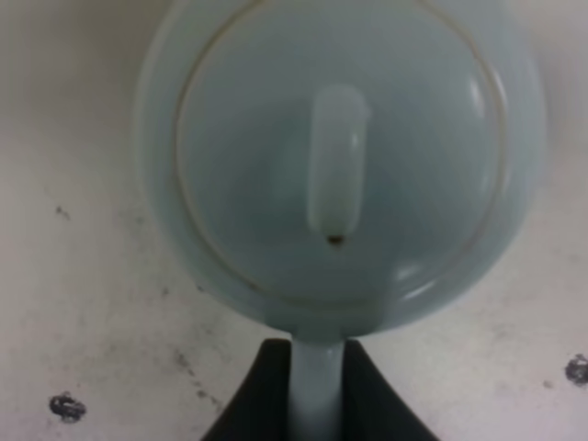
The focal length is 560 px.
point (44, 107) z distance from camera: 6.3 in
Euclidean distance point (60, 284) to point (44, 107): 2.1 in
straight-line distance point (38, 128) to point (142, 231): 1.6 in
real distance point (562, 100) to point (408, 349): 3.2 in
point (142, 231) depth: 6.5 in
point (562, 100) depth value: 5.9 in
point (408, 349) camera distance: 6.6 in
